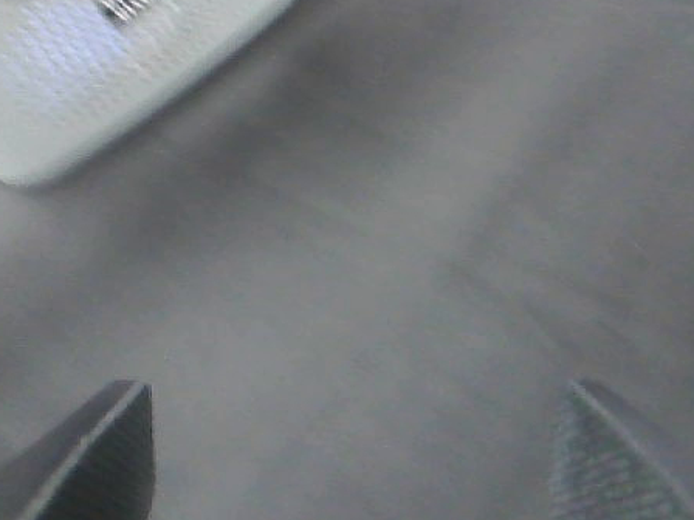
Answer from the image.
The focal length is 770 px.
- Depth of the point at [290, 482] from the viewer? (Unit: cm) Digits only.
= 43.6
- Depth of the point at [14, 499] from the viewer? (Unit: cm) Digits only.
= 8.3
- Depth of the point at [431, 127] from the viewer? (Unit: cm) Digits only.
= 57.7
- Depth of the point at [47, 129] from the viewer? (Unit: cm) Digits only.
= 61.2
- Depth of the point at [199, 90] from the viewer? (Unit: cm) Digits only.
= 66.0
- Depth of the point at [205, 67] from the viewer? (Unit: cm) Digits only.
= 67.7
